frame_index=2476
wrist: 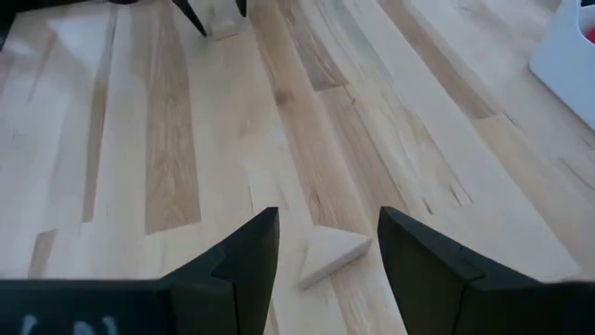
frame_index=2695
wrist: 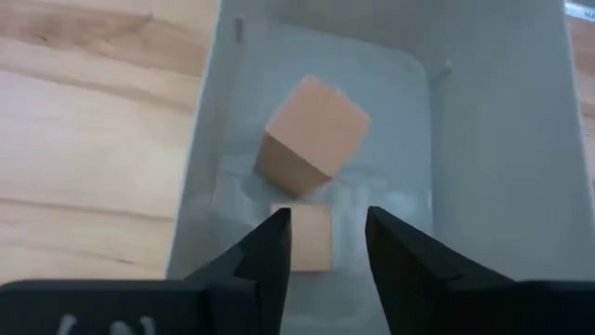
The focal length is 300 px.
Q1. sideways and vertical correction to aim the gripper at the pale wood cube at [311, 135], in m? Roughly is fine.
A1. left by 0.01; up by 0.03

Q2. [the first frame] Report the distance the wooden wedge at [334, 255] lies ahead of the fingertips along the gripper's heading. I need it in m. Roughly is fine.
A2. 0.07

